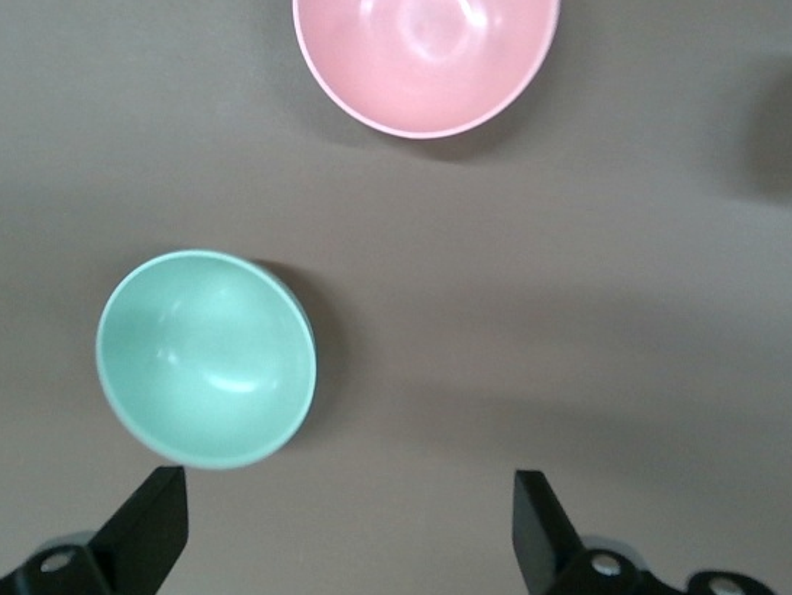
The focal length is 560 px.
### Point the gripper at the pink bowl at (425,25): going by the camera picture, up or down?
up

### Looking at this frame, how far are the fingertips from the green bowl at (203,340) (inches)? Roughly is fine.
10 in

### Give the along-axis distance from the fingertip plane to the pink bowl at (425,25). (in inches) Roughly is fine.
7 in

